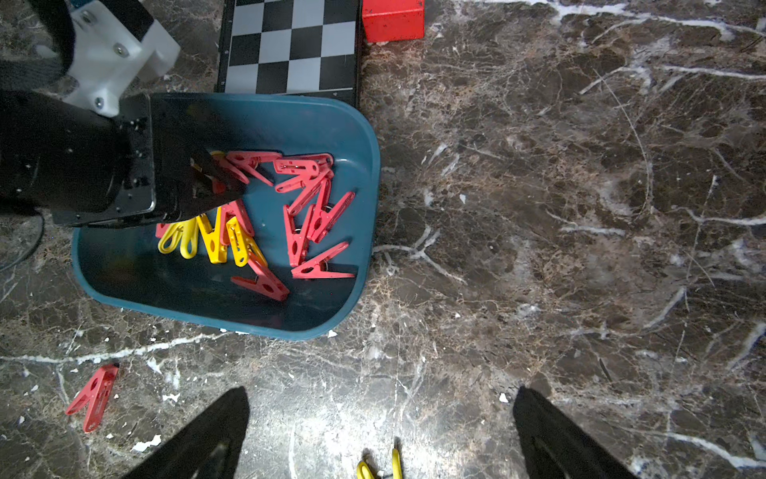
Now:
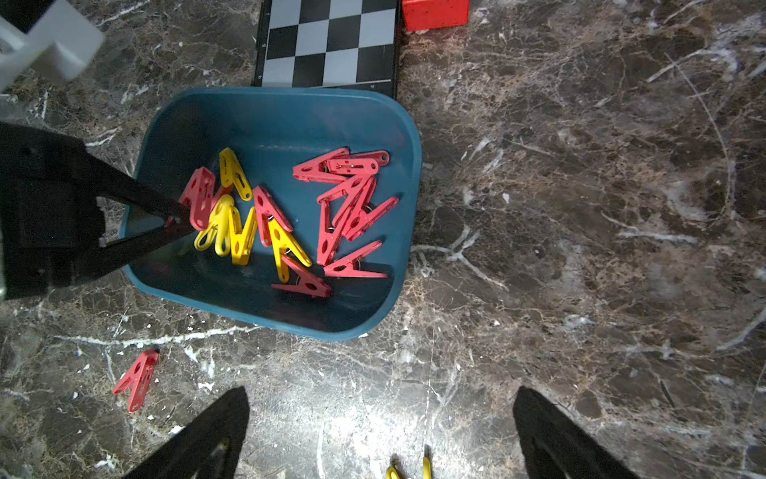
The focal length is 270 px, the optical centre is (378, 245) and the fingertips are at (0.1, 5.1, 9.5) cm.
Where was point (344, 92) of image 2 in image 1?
[305, 98]
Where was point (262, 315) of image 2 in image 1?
[230, 319]
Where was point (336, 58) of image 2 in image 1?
[299, 66]
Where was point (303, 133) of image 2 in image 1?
[267, 138]
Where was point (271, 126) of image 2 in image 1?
[235, 131]
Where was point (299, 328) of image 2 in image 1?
[265, 329]
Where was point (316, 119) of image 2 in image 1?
[279, 125]
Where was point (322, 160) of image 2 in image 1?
[288, 164]
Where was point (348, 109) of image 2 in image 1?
[310, 115]
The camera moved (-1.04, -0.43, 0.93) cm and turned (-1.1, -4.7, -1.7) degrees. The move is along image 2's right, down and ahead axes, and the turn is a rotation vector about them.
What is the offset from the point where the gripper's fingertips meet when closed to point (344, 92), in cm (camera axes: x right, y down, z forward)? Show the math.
In image 1: (305, 98)
Lens distortion: small, but non-square pixels can throw off triangulation
Depth by eye ≈ 19.7 cm
Right of the camera ≈ -2.5 cm
Down from the camera ≈ -10.5 cm
Offset = (right, down, depth) − fingertips = (-2.5, -10.5, 19.7) − (0.1, 5.1, 9.5) = (-2.6, -15.6, 10.2) cm
If I closed now, would that point be between the fingertips? no
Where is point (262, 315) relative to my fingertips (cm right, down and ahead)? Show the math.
In image 1: (230, 319)
Lens distortion: small
Corrected for the turn = (230, 319) rotated by (1.1, 4.7, 1.7) degrees = (256, 307)
Parallax in y = 307 − 315 = -8 px, too small to triangulate
Depth by eye ≈ 19.1 cm
Right of the camera ≈ -8.2 cm
Down from the camera ≈ 4.6 cm
Offset = (right, down, depth) − fingertips = (-8.2, 4.6, 19.1) − (0.1, 5.1, 9.5) = (-8.3, -0.5, 9.6) cm
If I closed now, would that point be between the fingertips? no
